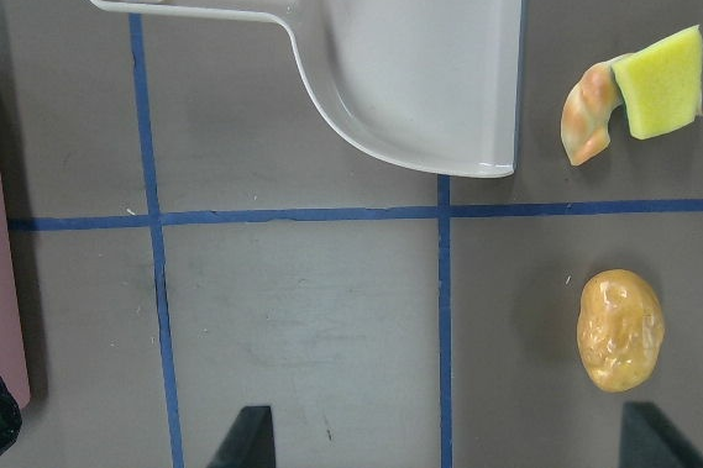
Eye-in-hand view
Query: To put the amber wad at (619,327) on the opposite side of the empty beige dustpan at (419,58) in the camera's view, should it be moved left or right?
Result: Left
Query: Does moving the empty beige dustpan at (419,58) rightward, as the camera sees it, eat into the gap between it and the amber wad at (619,327)?
Result: Yes
